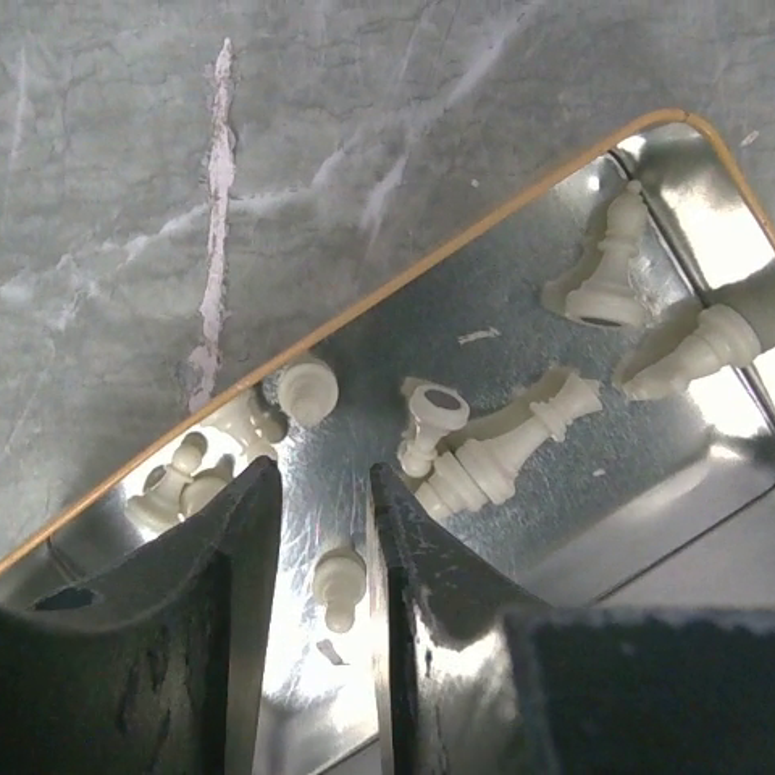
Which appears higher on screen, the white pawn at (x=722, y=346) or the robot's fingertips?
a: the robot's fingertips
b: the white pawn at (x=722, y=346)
b
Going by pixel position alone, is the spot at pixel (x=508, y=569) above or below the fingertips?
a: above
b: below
b
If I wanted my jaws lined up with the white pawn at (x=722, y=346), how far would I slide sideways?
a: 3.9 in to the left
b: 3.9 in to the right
b
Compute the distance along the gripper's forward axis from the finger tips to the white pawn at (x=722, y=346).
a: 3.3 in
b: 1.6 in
b
